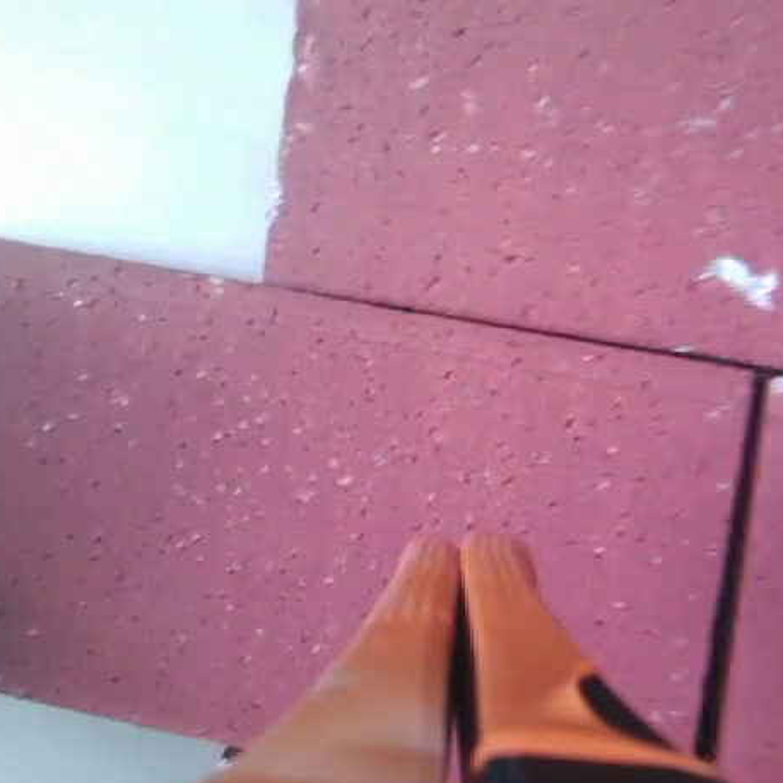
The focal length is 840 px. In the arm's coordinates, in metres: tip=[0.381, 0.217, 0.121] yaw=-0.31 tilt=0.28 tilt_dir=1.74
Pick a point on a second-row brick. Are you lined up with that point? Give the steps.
Second-row brick: pixel (349, 462)
Going straight down, the gripper lands at: (506, 467)
Error right in the picture: about -0.040 m
Error up in the picture: about -0.001 m
Picture right, in the arm's axes = (cos(yaw), sin(yaw)) = (cos(-0.31), sin(-0.31)) = (0.952, -0.305)
Picture up, in the arm's axes = (-sin(yaw), cos(yaw)) = (0.305, 0.952)
Move = error right * picture right + error up * picture up = -0.040 * (0.952, -0.305) + (-0.001) * (0.305, 0.952) = (-0.038, 0.011) m
Target = tip + move = (0.381, 0.217) + (-0.038, 0.011) = (0.343, 0.228) m
Distance to move = sqrt((-0.038)^2 + 0.011^2) = 0.040 m
Lined up (within 0.02 m)? 0.040 >= 0.02, so no
